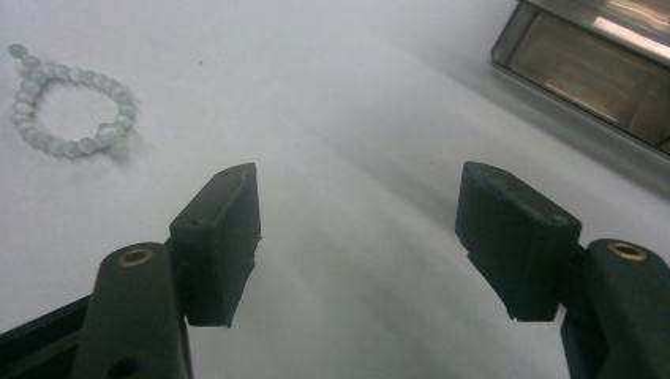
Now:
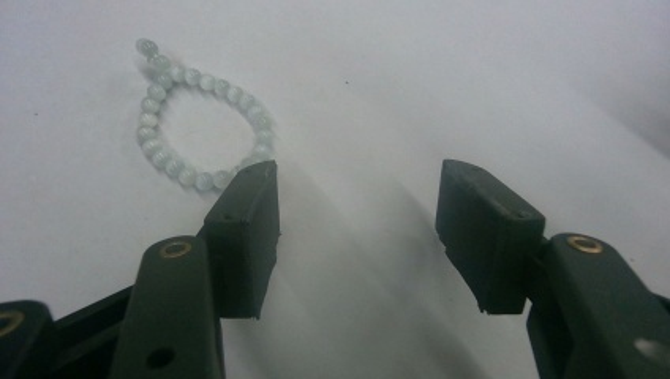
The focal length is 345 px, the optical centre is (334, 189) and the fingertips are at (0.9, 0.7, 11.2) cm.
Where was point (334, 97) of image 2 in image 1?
[189, 74]
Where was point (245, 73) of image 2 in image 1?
[114, 65]
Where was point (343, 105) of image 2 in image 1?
[197, 79]
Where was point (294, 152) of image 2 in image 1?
[154, 120]
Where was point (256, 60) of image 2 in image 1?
[122, 54]
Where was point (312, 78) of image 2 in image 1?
[170, 62]
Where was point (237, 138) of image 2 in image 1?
[105, 114]
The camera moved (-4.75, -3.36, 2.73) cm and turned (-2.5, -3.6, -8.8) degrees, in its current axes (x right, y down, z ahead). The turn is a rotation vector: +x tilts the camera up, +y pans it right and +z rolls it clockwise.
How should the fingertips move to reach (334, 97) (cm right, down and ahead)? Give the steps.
In image 1: (189, 74)
Lens distortion: small
Without the rotation = (189, 74) rotated by (2.5, 3.6, 8.8) degrees = (232, 41)
Parallax in x = 232 − 334 = -102 px
Pixels from centre = 232 − 334 = -102 px
Depth = (focal length × move right − pixels from centre × move ahead) ÷ parallax = (345 × (-4.75) − (-102) × 2.73) ÷ (-102) = (-1638.75 − (-278.46)) ÷ (-102) = -1360.29 ÷ (-102) = 13.3 cm
Right of the camera = (x − centre x) × depth ÷ focal length = (334 − 334) × 13.3 ÷ 345 = 0.0 cm
Down from the camera = (y − centre y) × depth ÷ focal length = (97 − 189) × 13.3 ÷ 345 = -3.5 cm
Offset = (right, down, depth) − fingertips = (0.0, -3.5, 13.3) − (0.9, 0.7, 11.2) = (-0.9, -4.2, 2.1) cm
If I closed now, would that point be between the fingertips? no
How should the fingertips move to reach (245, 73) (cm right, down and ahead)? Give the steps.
In image 1: (114, 65)
Lens distortion: small
Without the rotation = (114, 65) rotated by (2.5, 3.6, 8.8) degrees = (162, 22)
Parallax in x = 162 − 245 = -83 px
Pixels from centre = 162 − 334 = -172 px
Depth = (focal length × move right − pixels from centre × move ahead) ÷ parallax = (345 × (-4.75) − (-172) × 2.73) ÷ (-83) = (-1638.75 − (-469.56)) ÷ (-83) = -1169.19 ÷ (-83) = 14.1 cm
Right of the camera = (x − centre x) × depth ÷ focal length = (245 − 334) × 14.1 ÷ 345 = -3.6 cm
Down from the camera = (y − centre y) × depth ÷ focal length = (73 − 189) × 14.1 ÷ 345 = -4.7 cm
Offset = (right, down, depth) − fingertips = (-3.6, -4.7, 14.1) − (0.9, 0.7, 11.2) = (-4.5, -5.4, 2.9) cm
If I closed now, would that point be between the fingertips? no
